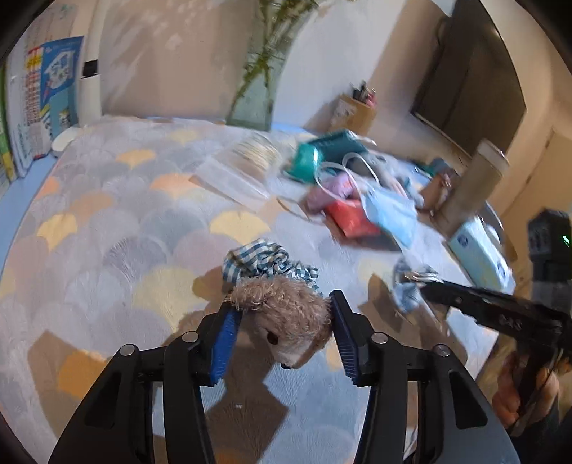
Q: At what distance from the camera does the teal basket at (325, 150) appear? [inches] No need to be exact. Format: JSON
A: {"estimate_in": 12}
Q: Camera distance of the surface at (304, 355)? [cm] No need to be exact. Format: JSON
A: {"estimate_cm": 10}
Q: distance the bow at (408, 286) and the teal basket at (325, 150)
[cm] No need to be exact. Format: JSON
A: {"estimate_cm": 22}
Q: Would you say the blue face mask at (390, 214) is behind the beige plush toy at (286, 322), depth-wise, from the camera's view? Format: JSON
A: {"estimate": true}
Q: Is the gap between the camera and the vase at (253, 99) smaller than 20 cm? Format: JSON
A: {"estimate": false}
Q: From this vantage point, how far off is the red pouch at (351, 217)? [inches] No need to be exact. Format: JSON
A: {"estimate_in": 9}
